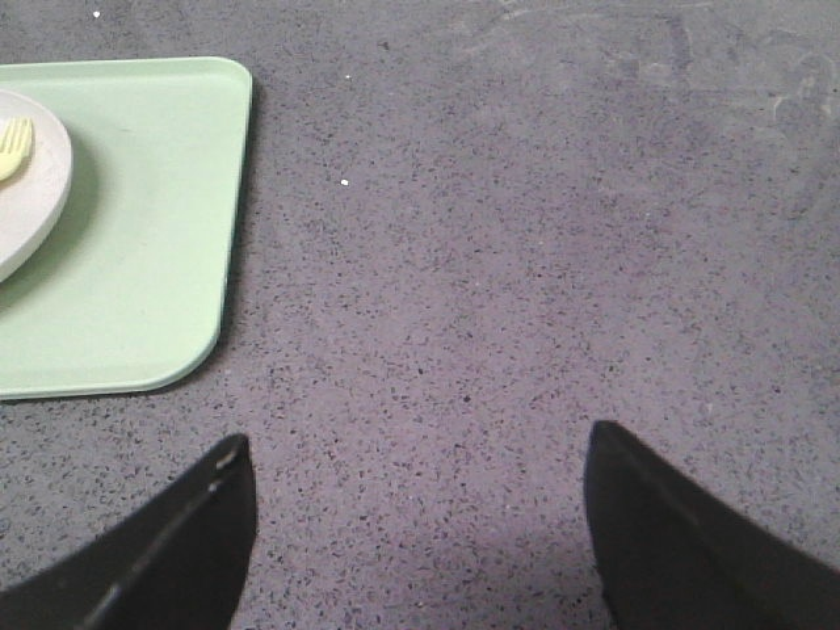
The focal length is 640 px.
The sideways correction needed to align the end effector with the tray at [143, 263] is 0.155 m to the left.
The tray at [143, 263] lies ahead of the gripper tips, along the gripper axis, by 0.244 m.
